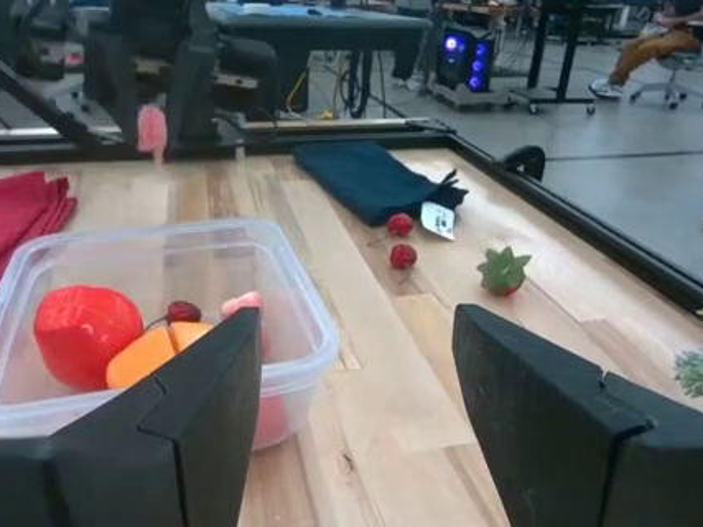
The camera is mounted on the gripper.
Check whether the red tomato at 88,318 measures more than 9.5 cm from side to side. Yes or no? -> No
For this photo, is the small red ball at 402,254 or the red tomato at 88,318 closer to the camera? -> The red tomato
